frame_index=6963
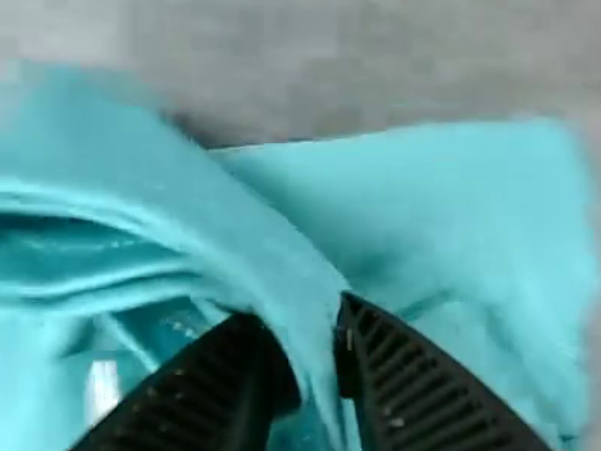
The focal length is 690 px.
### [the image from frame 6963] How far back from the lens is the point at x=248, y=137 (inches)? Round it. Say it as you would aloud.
Eight inches

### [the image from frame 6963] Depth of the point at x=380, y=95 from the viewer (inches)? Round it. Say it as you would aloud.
Eight inches

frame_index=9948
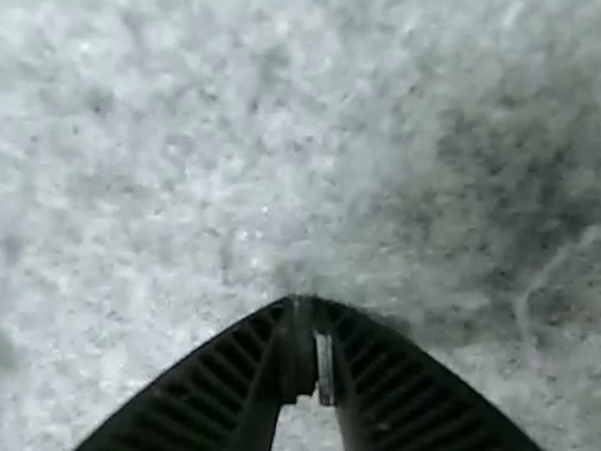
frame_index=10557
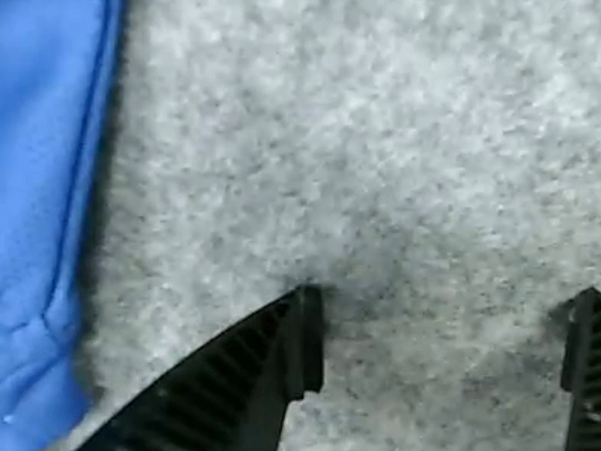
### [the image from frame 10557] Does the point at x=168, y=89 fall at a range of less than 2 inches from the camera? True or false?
False

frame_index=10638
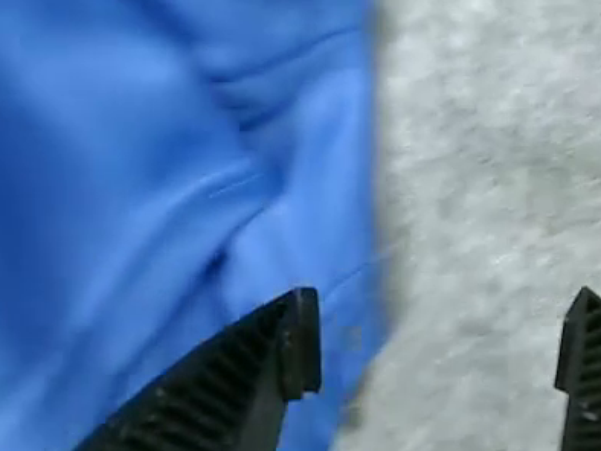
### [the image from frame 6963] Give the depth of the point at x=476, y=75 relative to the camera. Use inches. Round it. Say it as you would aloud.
Eight inches

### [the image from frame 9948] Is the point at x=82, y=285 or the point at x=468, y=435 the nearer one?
The point at x=468, y=435

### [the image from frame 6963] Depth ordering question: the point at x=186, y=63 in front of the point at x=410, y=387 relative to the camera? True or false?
False

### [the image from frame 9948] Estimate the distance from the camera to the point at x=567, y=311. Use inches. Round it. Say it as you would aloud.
Five inches

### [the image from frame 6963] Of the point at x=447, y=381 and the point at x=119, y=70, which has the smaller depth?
The point at x=447, y=381

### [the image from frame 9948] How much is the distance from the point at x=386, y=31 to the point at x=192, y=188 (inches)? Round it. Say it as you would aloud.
Two inches

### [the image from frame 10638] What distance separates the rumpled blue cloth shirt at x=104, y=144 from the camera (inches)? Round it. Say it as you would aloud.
Seven inches

